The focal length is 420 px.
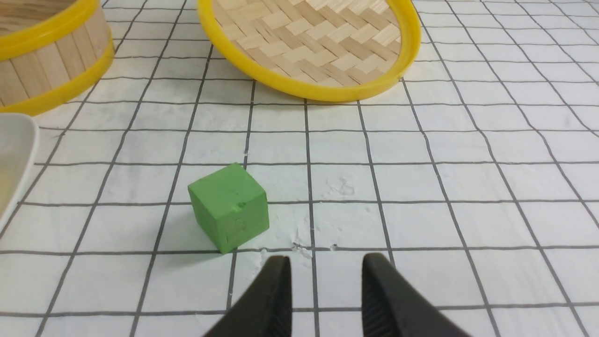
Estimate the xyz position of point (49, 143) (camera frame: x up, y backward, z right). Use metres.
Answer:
(0.026, -0.331, -0.201)

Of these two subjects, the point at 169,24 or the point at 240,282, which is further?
the point at 169,24

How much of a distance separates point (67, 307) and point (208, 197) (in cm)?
9.5

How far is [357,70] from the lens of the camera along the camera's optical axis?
40.3 centimetres

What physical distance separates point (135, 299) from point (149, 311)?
0.039 feet

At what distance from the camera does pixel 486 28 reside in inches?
19.97

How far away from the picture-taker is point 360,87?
379 millimetres

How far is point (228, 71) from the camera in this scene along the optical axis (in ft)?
1.378

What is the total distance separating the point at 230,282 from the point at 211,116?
0.168 meters

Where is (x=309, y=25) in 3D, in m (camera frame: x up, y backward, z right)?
(0.156, -0.437, 0.001)

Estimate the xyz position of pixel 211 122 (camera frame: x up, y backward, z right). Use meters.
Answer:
(0.045, -0.357, -0.082)

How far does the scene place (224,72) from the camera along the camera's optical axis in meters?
0.418

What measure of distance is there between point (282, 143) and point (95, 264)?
0.158 m

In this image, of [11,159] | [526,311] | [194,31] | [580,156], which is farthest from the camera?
[194,31]

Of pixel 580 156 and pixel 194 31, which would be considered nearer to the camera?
pixel 580 156

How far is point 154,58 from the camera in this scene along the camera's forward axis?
1.423ft

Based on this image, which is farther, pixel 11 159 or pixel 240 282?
pixel 11 159

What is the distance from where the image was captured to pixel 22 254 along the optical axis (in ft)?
0.837

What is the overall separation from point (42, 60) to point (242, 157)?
0.597 feet

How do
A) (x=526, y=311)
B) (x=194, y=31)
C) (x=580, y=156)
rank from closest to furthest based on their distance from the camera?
(x=526, y=311)
(x=580, y=156)
(x=194, y=31)

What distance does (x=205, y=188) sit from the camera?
0.250 meters

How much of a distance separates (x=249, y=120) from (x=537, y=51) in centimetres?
33.1

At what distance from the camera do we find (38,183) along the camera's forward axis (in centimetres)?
30.0
